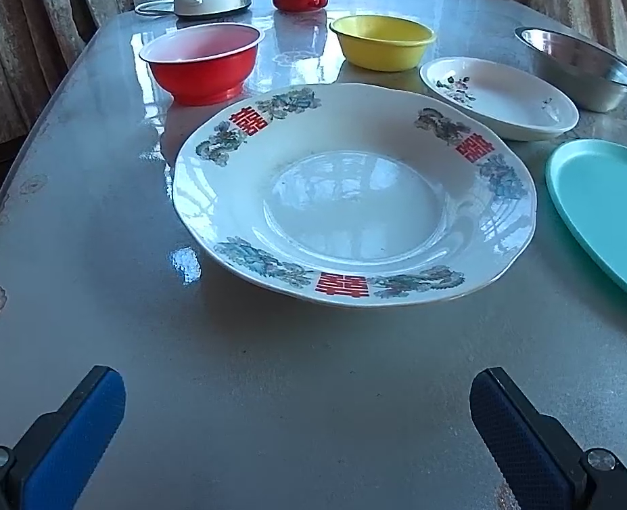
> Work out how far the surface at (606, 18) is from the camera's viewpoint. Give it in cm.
81.2cm
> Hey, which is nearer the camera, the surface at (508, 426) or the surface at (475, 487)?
the surface at (508, 426)
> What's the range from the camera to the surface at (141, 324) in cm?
18.3cm
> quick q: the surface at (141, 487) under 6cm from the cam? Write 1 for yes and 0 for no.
0
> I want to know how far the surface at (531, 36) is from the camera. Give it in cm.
39.7cm
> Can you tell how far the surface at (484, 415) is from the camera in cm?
9.8cm
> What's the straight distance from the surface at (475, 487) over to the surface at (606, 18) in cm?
127.3cm
